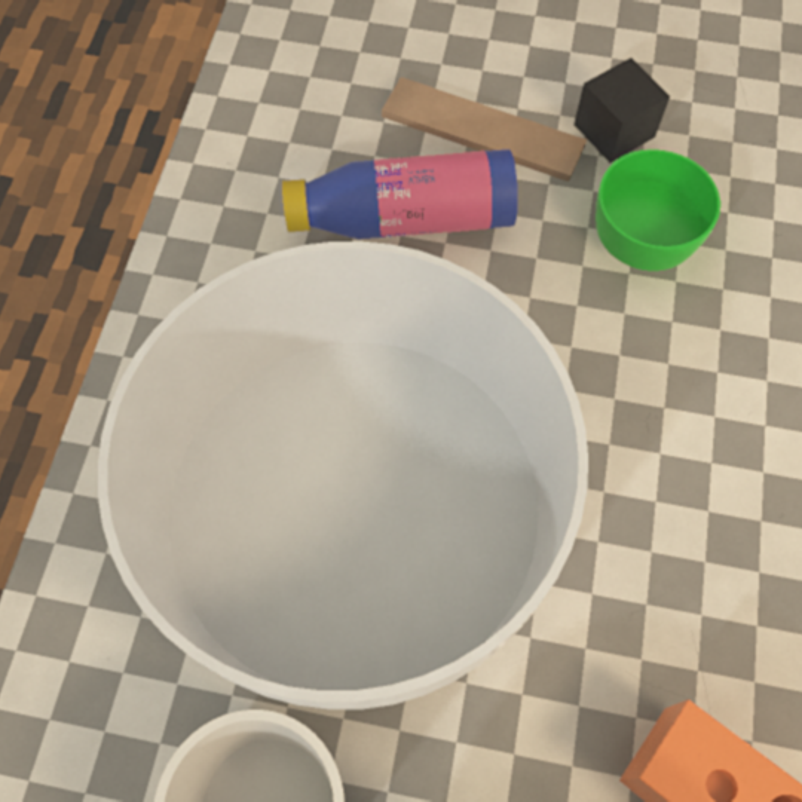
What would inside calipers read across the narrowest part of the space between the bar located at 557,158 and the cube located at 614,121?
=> around 0.5 centimetres
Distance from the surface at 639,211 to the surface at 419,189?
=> around 14.0 centimetres
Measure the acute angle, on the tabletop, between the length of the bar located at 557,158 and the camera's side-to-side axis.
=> around 24°
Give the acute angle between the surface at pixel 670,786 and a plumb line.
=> around 90°
